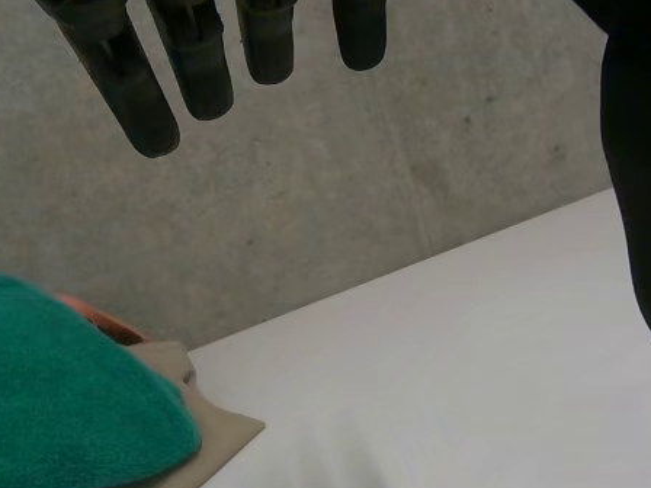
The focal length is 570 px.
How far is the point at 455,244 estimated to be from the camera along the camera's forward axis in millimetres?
751

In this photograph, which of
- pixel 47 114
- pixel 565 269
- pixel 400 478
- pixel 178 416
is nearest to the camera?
pixel 400 478

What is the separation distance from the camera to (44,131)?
64.9cm

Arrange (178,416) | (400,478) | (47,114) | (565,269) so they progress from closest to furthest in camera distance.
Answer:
(400,478), (178,416), (565,269), (47,114)

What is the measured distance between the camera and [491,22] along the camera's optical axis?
70.6 cm

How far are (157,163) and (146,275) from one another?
0.431ft

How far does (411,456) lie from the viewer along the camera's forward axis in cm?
34.8

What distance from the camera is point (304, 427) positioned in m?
0.43

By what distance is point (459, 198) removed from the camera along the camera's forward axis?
0.74 metres

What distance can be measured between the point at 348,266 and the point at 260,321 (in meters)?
0.13

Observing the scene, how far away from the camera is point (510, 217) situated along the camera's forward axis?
0.76m

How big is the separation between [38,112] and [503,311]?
0.53 meters

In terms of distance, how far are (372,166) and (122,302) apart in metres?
0.34

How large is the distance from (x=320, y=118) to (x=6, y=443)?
1.630ft

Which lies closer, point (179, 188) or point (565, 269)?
point (565, 269)

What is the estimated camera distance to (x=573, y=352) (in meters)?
0.40

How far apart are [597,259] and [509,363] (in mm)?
196

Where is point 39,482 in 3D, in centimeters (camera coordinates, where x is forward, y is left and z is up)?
(29.2, 14.3, -12.1)

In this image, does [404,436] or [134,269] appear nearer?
[404,436]

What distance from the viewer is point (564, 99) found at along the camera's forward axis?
0.74 metres

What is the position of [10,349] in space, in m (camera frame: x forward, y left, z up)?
(0.367, 0.194, -0.066)

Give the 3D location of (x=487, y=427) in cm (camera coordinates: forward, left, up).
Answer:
(35.0, -10.4, -11.8)

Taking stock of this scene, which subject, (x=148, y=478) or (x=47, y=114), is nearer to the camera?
(x=148, y=478)
